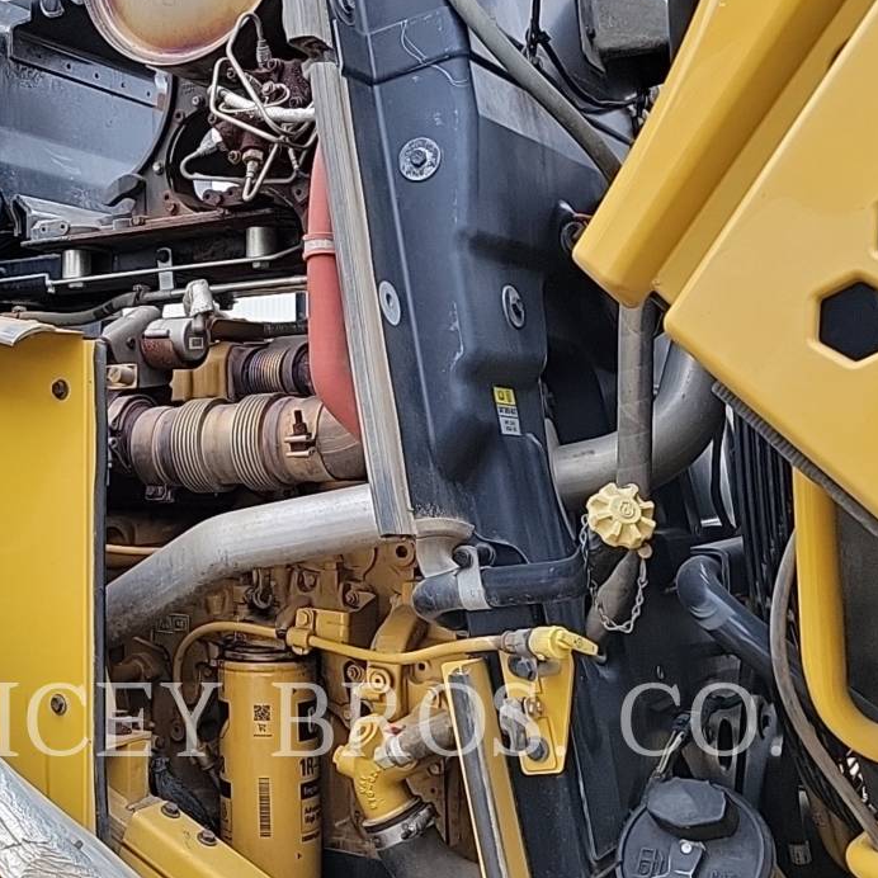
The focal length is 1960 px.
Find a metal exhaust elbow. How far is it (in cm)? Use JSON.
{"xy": [240, 552], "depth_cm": 230.9}
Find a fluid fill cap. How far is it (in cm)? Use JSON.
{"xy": [697, 860], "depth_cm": 191.7}
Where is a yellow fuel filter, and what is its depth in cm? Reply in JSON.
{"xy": [273, 764], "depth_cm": 242.1}
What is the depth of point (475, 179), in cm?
205.8
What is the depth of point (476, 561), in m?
2.044
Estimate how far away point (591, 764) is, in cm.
205.0
